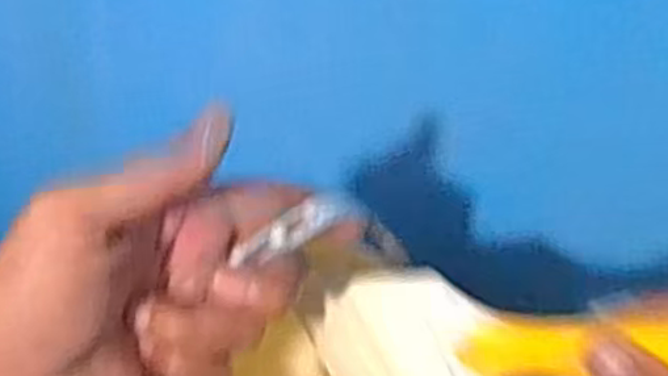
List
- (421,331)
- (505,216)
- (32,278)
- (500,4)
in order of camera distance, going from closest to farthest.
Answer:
1. (32,278)
2. (421,331)
3. (500,4)
4. (505,216)

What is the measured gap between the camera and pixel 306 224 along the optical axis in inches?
13.62

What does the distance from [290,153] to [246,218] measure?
0.252m

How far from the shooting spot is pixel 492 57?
1.675 ft

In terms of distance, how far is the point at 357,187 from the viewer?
0.571 m

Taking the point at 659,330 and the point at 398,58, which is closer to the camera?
the point at 659,330

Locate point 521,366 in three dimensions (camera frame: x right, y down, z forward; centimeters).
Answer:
(6.6, 6.4, 33.2)

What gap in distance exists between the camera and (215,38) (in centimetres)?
56.3

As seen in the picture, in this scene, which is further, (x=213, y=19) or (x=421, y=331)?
(x=213, y=19)

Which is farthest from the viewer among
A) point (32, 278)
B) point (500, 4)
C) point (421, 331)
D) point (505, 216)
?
point (505, 216)

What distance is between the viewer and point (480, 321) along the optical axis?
13.37 inches

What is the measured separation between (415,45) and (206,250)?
0.237 meters

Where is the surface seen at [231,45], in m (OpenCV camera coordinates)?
(-0.064, -0.087, 0.562)

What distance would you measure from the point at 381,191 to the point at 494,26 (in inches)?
4.72

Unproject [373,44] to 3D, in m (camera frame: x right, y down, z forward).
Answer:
(0.020, -0.080, 0.527)

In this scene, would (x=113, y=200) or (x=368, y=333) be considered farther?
(x=368, y=333)

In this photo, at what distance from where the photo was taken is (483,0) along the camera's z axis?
0.501 m

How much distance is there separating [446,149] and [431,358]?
207mm

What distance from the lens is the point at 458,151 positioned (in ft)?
1.777

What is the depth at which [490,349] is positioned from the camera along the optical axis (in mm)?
338

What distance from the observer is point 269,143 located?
0.587 metres

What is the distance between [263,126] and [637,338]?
1.090 ft

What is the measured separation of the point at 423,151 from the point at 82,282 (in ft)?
0.993
